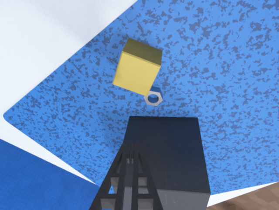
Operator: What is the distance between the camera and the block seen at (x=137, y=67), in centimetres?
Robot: 16.3 centimetres
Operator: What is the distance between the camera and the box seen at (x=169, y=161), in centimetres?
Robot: 18.7 centimetres
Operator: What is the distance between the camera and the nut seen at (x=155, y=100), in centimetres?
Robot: 22.0 centimetres
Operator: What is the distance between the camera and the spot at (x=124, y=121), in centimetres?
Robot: 25.5 centimetres
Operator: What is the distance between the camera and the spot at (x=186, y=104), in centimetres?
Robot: 22.5 centimetres
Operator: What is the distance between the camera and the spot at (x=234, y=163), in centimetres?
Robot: 27.9 centimetres
